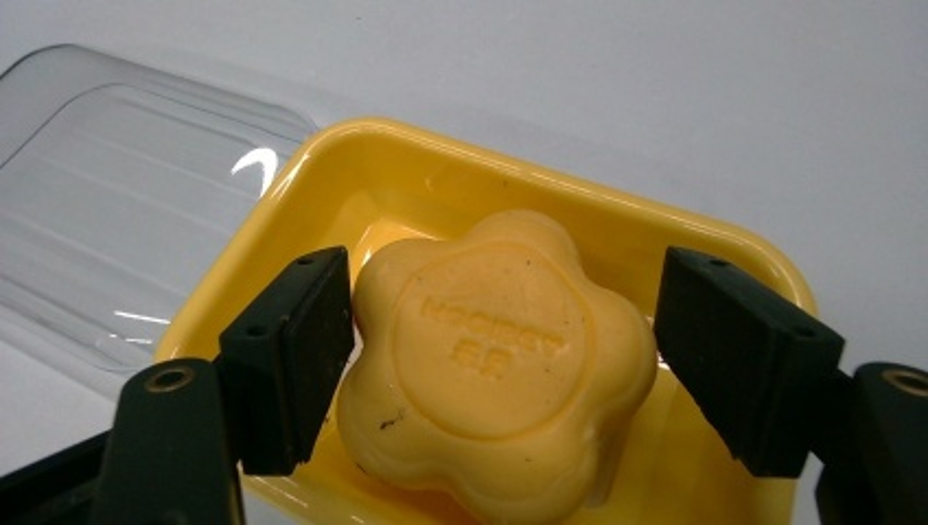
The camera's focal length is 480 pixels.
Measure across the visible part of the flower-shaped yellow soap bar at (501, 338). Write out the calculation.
Physical size ≈ 5.7 cm
Opposite edges: (443, 489), (548, 220)
Size in pixels = sqrt((548 - 443)^2 + (489 - 220)^2) = 289 px
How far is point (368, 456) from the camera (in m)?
0.09
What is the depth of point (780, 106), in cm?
16.7
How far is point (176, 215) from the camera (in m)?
0.17
